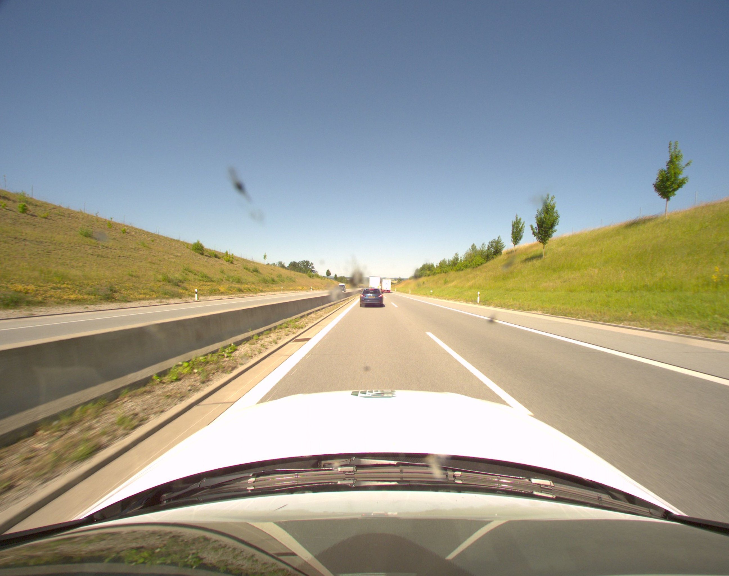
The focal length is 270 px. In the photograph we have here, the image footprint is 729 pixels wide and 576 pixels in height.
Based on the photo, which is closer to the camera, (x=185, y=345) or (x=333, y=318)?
(x=185, y=345)

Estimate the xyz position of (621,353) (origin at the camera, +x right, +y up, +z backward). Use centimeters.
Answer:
(561, -148, -606)

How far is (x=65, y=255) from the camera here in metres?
22.5

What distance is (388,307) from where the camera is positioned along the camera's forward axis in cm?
2057

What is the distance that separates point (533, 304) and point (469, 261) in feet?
164

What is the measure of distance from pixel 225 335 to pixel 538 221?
115 ft

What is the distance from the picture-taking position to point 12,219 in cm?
2383

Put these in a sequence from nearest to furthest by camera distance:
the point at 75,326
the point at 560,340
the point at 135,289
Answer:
the point at 560,340 < the point at 75,326 < the point at 135,289

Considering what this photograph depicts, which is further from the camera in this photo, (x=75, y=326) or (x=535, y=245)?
(x=535, y=245)

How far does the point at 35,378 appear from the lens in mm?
2828

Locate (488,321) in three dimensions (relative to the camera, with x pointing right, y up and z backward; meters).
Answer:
(5.22, -1.52, -12.02)

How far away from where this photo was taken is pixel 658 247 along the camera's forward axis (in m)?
17.1

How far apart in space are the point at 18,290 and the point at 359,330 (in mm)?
20011

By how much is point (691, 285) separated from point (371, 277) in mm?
54445

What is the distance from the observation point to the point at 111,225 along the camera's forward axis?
126 feet

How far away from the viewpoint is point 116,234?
116ft

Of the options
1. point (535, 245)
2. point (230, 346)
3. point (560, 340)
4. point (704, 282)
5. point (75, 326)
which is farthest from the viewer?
point (535, 245)

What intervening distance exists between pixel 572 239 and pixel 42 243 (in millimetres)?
54916

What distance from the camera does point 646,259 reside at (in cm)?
1663

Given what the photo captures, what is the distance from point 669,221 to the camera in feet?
73.5

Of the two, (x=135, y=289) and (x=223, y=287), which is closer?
(x=135, y=289)

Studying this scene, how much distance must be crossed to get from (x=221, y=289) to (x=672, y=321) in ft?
127

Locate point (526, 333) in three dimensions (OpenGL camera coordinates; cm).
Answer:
(503, -150, -873)
